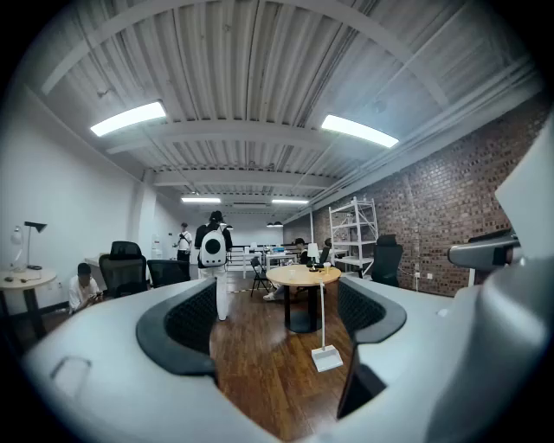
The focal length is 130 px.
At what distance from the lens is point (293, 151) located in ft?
8.173

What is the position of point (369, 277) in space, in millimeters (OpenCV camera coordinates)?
(1953, 1283, 2368)

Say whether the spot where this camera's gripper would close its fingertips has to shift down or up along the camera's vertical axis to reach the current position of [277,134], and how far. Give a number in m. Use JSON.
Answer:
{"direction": "up", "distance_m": 1.279}

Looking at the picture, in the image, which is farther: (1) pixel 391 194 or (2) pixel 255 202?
(2) pixel 255 202

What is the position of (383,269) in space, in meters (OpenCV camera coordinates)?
(1.472, 0.727, 1.497)

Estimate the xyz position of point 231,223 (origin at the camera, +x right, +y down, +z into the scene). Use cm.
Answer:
(-191.4, 20.8, 505.4)

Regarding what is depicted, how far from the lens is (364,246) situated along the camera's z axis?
9.321ft

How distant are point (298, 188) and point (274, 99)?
3206 mm

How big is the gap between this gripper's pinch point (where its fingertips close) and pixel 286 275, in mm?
1536

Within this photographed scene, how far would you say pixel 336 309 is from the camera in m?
1.716

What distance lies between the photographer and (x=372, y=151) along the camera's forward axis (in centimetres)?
213.0

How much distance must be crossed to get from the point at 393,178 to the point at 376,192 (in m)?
0.493

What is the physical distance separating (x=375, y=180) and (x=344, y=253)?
2072 mm

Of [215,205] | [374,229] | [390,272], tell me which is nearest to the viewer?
[390,272]

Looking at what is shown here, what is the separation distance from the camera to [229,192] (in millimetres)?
4605

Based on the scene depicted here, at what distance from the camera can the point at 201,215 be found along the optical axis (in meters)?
5.795

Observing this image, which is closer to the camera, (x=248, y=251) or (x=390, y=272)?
(x=390, y=272)

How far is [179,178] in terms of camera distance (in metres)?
2.711

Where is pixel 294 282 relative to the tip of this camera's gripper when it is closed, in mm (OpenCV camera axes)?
(148, 593, 1122)

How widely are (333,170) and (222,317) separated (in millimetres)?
3910

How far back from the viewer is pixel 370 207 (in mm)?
2644

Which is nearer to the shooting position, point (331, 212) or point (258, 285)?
point (258, 285)

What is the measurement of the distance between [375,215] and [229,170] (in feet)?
11.683

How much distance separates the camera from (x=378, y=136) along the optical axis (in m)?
1.195

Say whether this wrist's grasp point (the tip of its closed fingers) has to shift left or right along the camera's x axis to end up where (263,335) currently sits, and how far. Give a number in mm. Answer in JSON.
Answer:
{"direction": "left", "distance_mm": 194}

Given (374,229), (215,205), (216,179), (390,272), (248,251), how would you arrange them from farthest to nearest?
(215,205)
(248,251)
(216,179)
(374,229)
(390,272)

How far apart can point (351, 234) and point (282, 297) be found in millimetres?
2429
